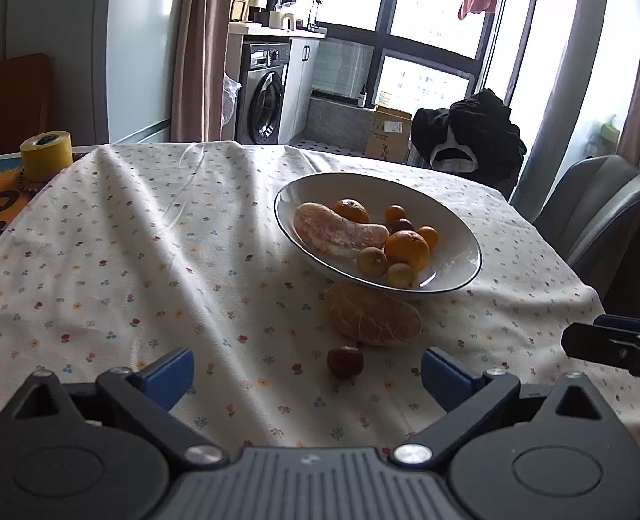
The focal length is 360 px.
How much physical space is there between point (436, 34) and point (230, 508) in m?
3.02

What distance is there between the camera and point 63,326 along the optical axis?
0.21 metres

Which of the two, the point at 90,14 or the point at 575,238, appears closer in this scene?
the point at 90,14

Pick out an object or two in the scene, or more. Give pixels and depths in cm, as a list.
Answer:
- floral tablecloth (121,252): 29.1 cm
- small dark red fruit (345,361): 22.9 cm

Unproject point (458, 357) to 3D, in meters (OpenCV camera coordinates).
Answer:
(0.114, 0.079, 0.269)

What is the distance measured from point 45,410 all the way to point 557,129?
59.79 inches

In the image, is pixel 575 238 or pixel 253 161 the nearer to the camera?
pixel 253 161

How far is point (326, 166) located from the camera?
1.734ft

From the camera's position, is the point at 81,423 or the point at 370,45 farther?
the point at 370,45

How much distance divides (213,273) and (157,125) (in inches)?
39.85

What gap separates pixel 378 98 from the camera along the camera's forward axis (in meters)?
2.73

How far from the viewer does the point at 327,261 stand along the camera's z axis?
0.32 meters

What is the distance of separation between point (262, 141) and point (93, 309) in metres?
1.91

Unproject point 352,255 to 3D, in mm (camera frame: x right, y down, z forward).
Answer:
(30, -4, 323)

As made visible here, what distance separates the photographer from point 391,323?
25.3 centimetres

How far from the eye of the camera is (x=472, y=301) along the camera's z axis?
0.33m

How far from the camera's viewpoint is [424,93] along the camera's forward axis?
103.06 inches

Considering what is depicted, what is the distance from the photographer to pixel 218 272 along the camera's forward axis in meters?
0.30
